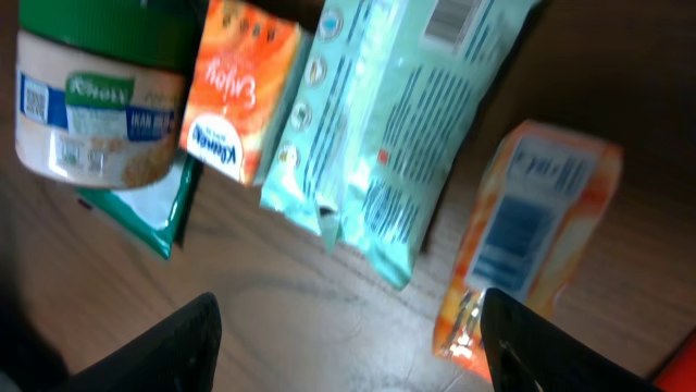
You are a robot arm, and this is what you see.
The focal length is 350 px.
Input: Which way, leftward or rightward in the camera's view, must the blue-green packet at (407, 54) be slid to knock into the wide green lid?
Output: leftward
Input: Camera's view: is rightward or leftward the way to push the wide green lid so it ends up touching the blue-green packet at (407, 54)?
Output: rightward
